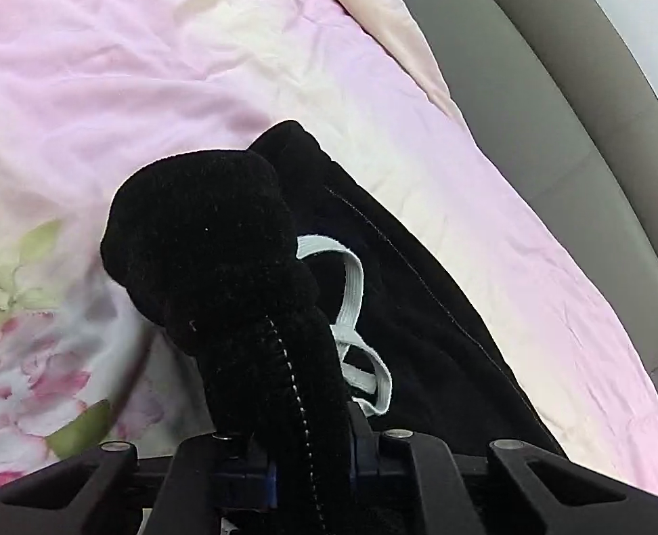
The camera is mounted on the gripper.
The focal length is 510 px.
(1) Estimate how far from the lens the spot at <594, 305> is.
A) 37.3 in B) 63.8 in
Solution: A) 37.3 in
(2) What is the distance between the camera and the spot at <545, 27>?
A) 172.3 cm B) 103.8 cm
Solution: B) 103.8 cm
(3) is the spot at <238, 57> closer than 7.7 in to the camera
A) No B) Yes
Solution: A) No
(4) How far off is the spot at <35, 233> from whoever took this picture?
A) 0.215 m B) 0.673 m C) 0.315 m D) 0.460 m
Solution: A) 0.215 m
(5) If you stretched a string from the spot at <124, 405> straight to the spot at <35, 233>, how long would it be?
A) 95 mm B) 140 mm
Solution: A) 95 mm
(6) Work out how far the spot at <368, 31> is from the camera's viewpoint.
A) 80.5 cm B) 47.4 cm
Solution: A) 80.5 cm
